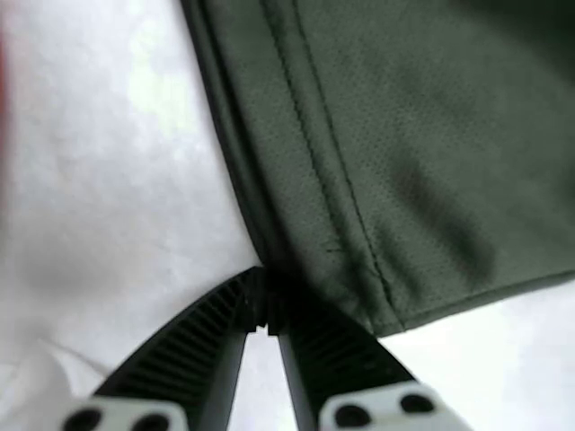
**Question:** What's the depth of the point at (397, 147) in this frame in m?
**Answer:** 0.104

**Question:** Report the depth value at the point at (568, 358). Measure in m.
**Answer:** 0.123

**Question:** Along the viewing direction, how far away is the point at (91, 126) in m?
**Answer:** 0.108

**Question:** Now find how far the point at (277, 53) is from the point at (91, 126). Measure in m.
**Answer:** 0.052

